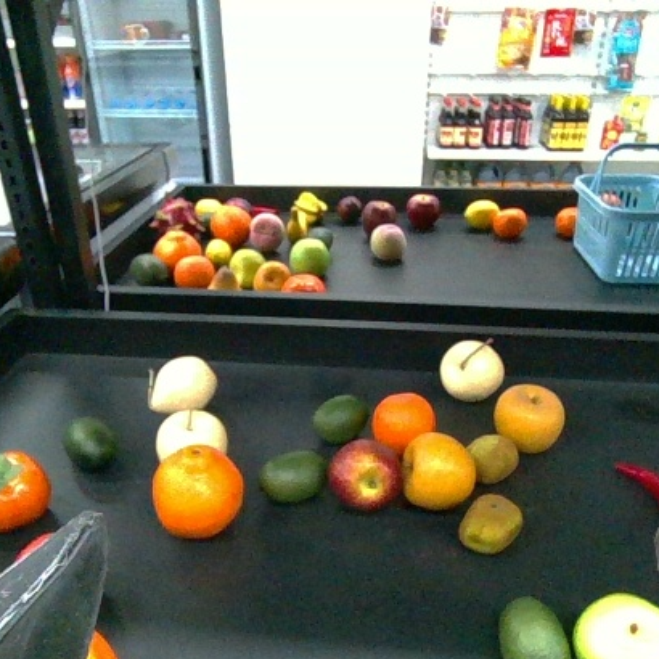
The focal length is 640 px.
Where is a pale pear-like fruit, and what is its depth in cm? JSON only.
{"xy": [184, 384], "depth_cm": 86.3}
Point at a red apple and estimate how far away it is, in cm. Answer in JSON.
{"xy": [365, 478], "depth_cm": 70.3}
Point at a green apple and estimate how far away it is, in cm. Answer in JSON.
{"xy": [630, 651], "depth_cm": 50.9}
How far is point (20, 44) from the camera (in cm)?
87.9
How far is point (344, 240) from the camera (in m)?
1.534
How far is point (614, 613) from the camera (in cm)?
53.9
